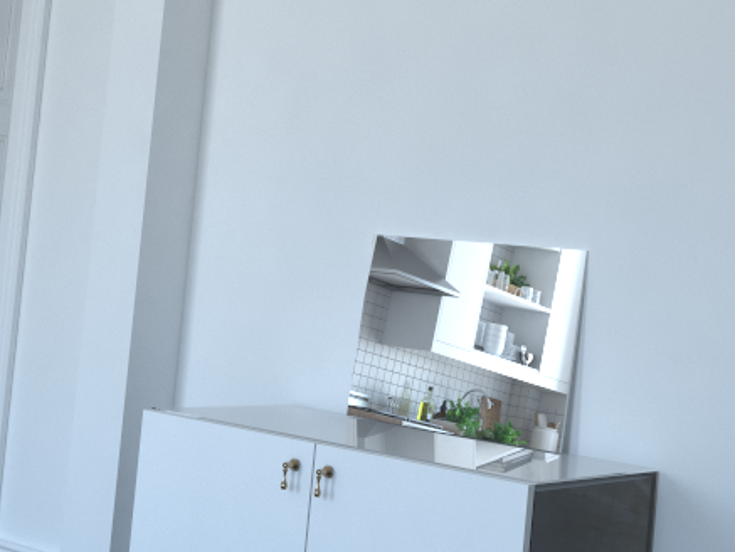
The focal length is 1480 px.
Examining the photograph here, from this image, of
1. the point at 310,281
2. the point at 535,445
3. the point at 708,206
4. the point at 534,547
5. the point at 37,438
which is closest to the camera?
the point at 708,206

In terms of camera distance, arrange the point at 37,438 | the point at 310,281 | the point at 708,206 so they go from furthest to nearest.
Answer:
1. the point at 37,438
2. the point at 310,281
3. the point at 708,206

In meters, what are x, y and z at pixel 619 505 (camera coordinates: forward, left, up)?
(10.01, -1.71, -1.55)

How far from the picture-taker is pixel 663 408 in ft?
11.6

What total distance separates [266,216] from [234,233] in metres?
0.14

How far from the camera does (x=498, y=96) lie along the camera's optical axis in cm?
388

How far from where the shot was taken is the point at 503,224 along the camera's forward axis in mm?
3848

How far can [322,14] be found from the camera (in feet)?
14.1

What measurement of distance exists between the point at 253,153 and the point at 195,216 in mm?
298

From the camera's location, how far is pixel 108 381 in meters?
4.51

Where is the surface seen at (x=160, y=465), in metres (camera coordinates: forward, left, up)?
(3.82, 0.52, -0.48)

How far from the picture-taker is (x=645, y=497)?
1013cm

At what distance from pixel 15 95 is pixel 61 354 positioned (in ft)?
3.05

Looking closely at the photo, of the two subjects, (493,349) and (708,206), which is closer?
(708,206)

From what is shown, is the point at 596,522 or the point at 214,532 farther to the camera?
the point at 596,522

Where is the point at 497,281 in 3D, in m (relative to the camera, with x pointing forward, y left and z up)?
(3.83, -0.34, -0.01)

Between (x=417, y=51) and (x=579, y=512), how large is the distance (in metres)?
6.28

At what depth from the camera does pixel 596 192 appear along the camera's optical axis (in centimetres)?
367

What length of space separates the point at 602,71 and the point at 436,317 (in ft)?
2.59

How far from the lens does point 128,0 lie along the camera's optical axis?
14.9 ft

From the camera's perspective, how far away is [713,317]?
3447 millimetres

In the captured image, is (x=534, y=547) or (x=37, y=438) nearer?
(x=37, y=438)

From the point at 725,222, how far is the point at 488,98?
0.78 m
